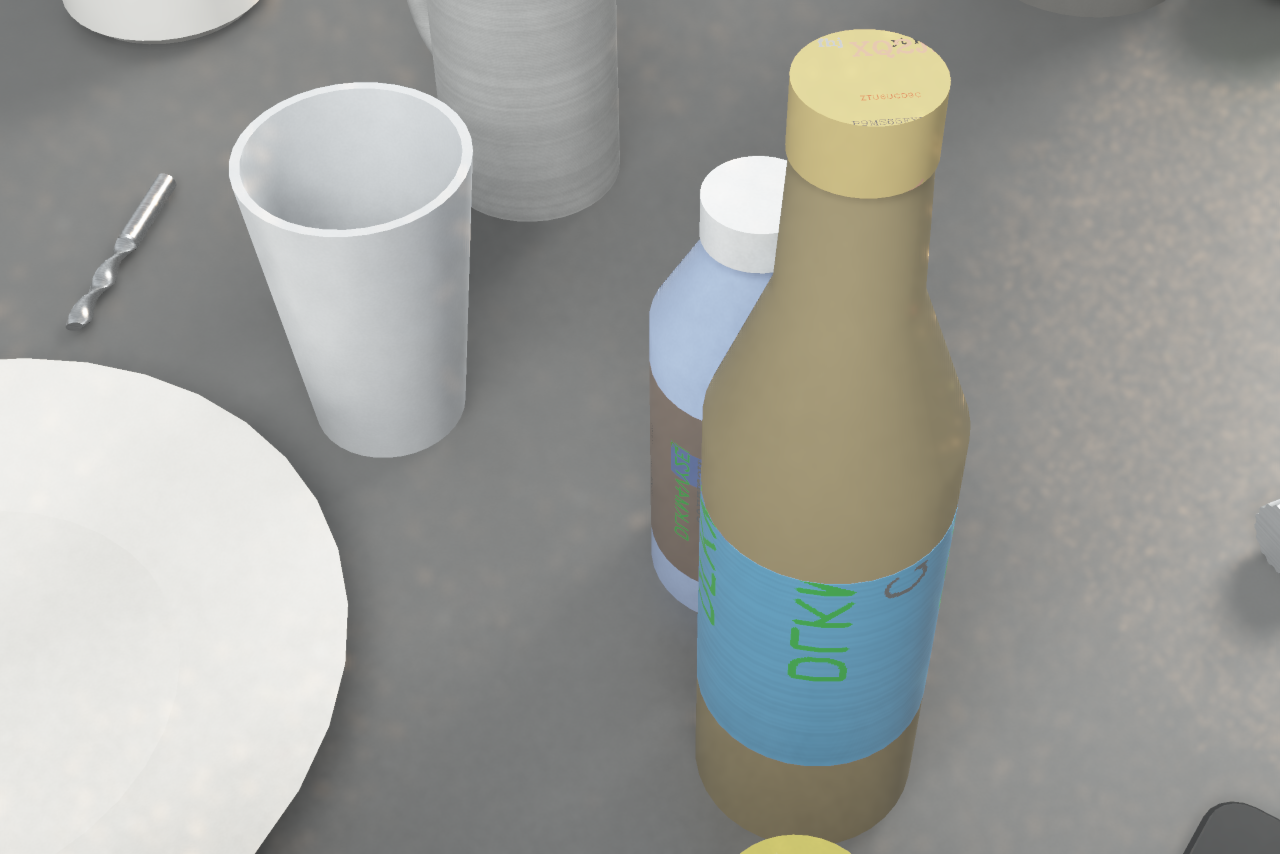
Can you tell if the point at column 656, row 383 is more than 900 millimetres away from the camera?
nope
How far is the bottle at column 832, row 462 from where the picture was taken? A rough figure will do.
around 383 millimetres
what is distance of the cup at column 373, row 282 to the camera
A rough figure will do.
around 520 millimetres
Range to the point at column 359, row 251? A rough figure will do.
around 509 millimetres
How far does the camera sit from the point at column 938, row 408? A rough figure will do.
around 388 millimetres
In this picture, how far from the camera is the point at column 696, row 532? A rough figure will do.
around 517 millimetres
